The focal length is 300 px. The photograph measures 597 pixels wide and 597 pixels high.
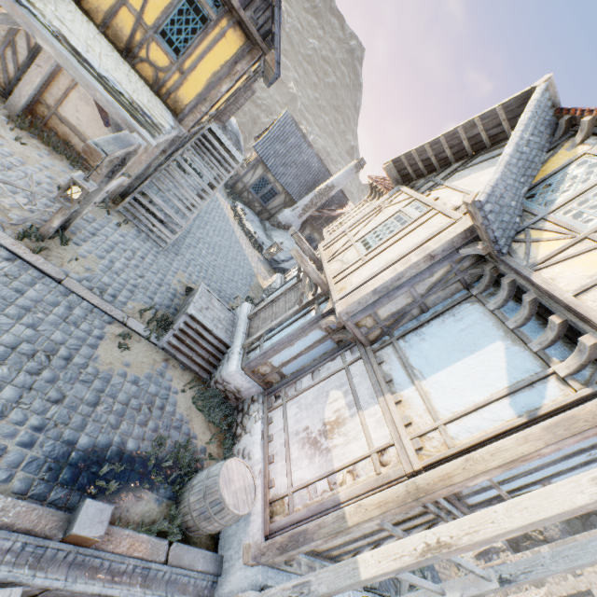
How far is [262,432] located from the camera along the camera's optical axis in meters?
6.91

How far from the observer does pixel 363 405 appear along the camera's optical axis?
5.80 meters

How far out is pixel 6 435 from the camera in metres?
4.06

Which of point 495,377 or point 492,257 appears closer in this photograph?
point 495,377

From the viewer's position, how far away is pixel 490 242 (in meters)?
5.16

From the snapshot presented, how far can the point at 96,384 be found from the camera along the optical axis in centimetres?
544

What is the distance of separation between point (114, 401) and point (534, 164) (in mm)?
9196

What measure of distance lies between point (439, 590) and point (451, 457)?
2877 mm

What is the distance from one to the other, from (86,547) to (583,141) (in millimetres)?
10601

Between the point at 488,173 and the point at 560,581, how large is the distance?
35.8m

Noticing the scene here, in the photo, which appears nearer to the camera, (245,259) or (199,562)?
(199,562)

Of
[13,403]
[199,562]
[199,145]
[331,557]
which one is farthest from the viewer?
[199,145]

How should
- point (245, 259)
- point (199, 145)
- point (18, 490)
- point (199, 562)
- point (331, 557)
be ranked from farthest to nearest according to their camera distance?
point (245, 259), point (199, 145), point (331, 557), point (199, 562), point (18, 490)

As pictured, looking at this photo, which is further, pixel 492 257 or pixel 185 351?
pixel 185 351

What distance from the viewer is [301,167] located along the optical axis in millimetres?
20750

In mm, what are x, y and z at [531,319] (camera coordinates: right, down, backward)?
(3734, 337, -4789)

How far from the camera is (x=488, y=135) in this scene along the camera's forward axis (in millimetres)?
7176

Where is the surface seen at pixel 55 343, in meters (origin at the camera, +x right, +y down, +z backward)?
(-4.29, 0.80, -5.27)

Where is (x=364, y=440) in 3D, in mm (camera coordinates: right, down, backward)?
(1172, 2535, -5320)

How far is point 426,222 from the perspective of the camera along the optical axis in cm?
644

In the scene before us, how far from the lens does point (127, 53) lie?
7469 mm

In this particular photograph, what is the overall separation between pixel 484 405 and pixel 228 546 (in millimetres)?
5099

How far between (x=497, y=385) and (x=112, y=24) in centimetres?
1118
